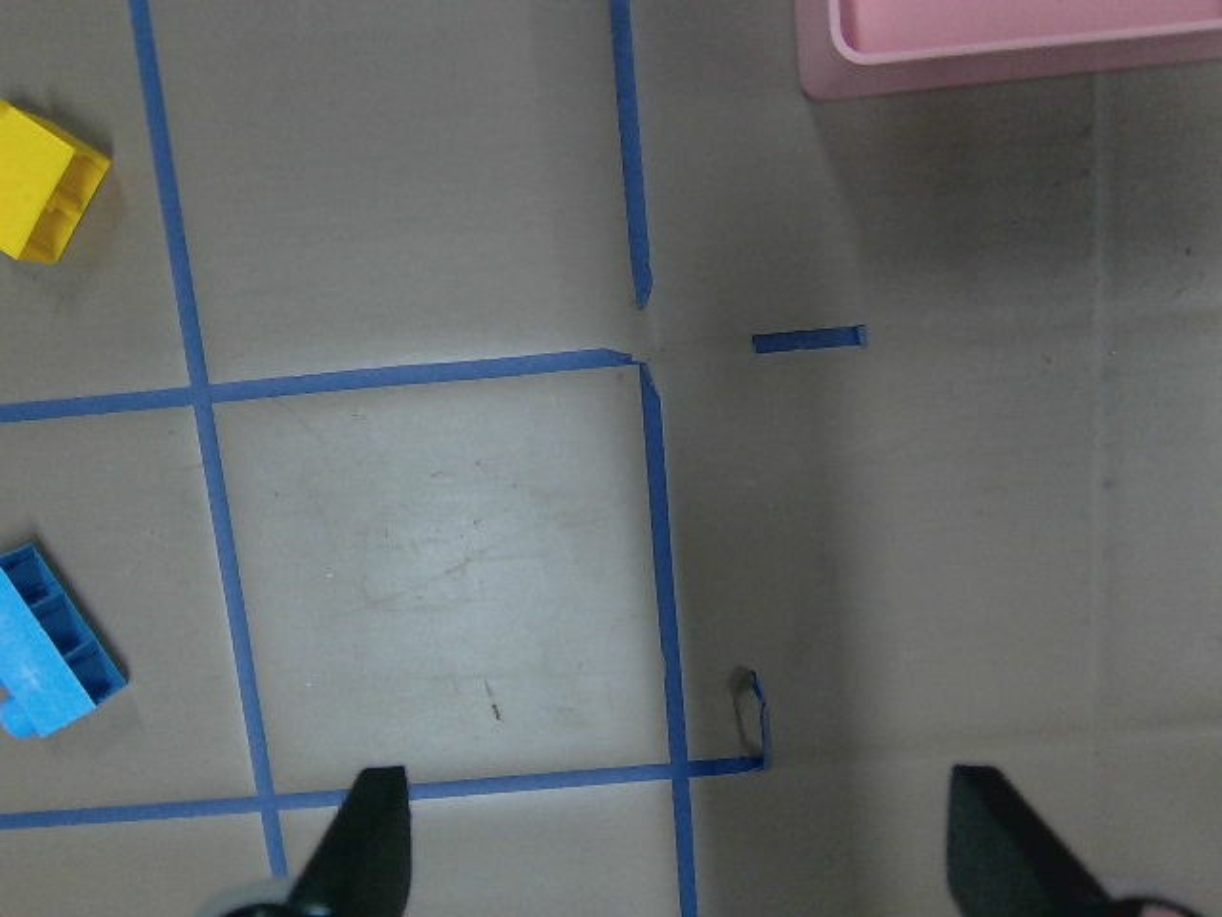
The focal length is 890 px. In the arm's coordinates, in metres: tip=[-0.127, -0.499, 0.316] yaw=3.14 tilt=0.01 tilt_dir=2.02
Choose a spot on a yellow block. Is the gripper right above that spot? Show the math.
Yellow block: pixel (52, 172)
Spot straight below the gripper: (639, 493)
Error right in the picture: about -0.281 m
Error up in the picture: about 0.170 m
Picture right, in the arm's axes = (cos(yaw), sin(yaw)) = (cos(3.14), sin(3.14)) = (-1.000, 0.002)
Picture up, in the arm's axes = (-sin(yaw), cos(yaw)) = (-0.002, -1.000)
Move = error right * picture right + error up * picture up = -0.281 * (-1.000, 0.002) + 0.170 * (-0.002, -1.000) = (0.281, -0.171) m
New position = tip + move = (-0.127, -0.499) + (0.281, -0.171) = (0.154, -0.670) m
Length of the move = sqrt(0.281^2 + (-0.171)^2) = 0.329 m
Lined up (within 0.02 m)? 0.329 >= 0.02, so no
